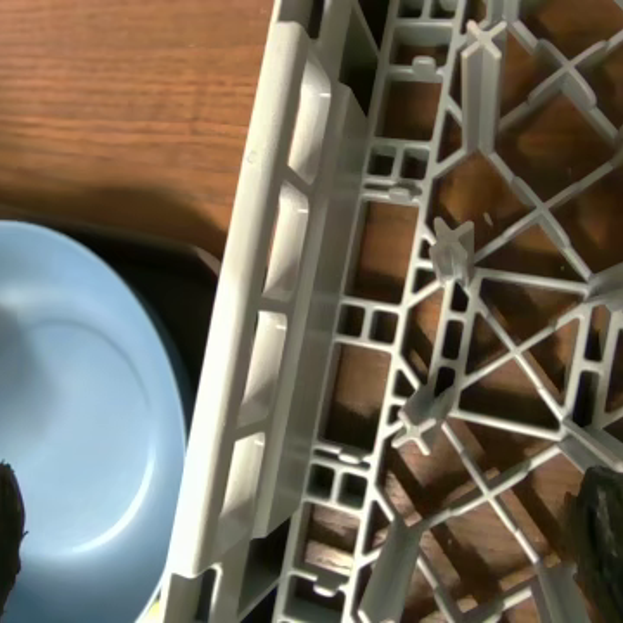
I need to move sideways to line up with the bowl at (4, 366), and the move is 15.4 cm to the left.
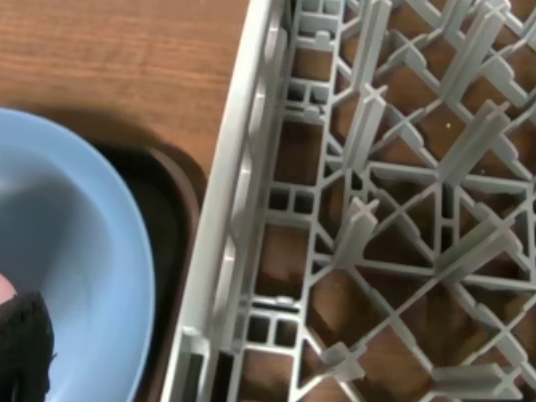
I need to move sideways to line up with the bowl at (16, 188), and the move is 15.5 cm to the left.
